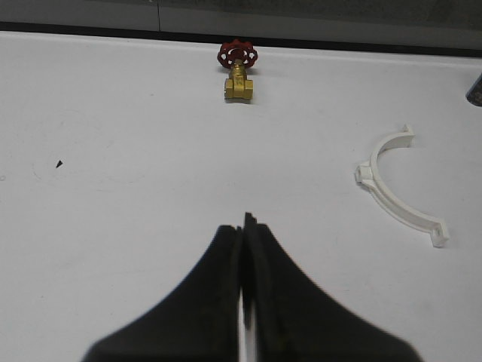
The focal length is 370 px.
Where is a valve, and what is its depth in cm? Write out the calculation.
Pixel: (236, 56)
Endpoints: (235, 97), (238, 40)
Size in the image = √((238 − 235)² + (97 − 40)²) = 57 px
Real size ≈ 7.4 cm
Depth = focal length × real size / size in the image = 370 × 7.4 / 57 = 48.0 cm
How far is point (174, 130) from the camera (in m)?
0.426
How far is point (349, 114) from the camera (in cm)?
47.2
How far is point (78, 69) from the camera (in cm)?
47.5
